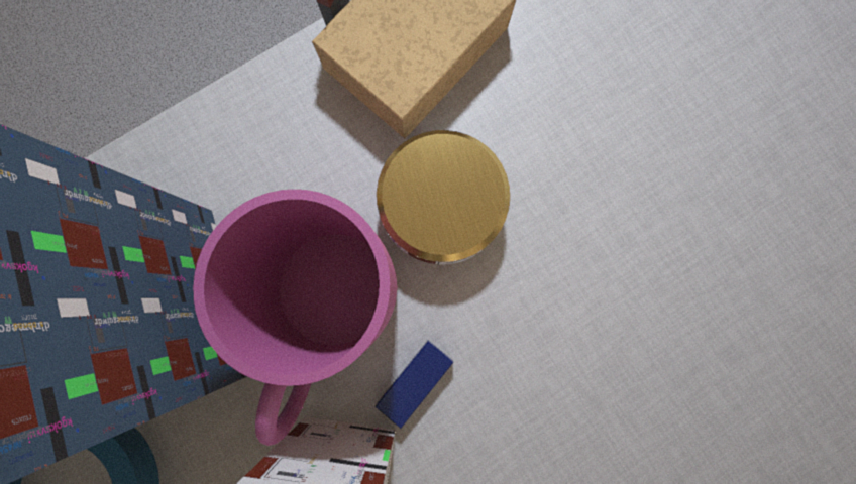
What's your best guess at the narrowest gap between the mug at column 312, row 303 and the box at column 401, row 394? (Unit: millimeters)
28
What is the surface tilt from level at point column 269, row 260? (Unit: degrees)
88
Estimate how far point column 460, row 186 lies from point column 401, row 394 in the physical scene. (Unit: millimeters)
138
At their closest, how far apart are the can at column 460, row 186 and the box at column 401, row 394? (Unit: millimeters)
51
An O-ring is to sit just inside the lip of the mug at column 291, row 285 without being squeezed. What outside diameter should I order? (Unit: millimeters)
79
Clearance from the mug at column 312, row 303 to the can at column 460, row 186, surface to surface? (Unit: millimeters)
8
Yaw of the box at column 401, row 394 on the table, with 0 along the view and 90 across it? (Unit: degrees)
37
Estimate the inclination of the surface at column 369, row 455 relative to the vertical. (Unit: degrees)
0
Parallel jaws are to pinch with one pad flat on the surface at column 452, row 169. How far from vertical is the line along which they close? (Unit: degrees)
0
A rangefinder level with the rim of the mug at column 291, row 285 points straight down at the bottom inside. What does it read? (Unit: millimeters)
109
